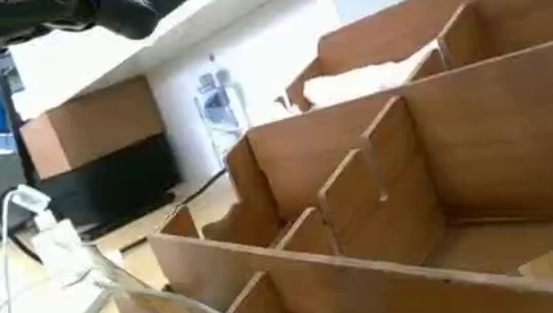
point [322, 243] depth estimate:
177 millimeters
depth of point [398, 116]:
195 millimeters
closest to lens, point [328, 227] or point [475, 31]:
point [328, 227]
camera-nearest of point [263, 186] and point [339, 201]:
point [339, 201]
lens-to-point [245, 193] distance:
267 millimeters
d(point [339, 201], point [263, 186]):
93 millimeters
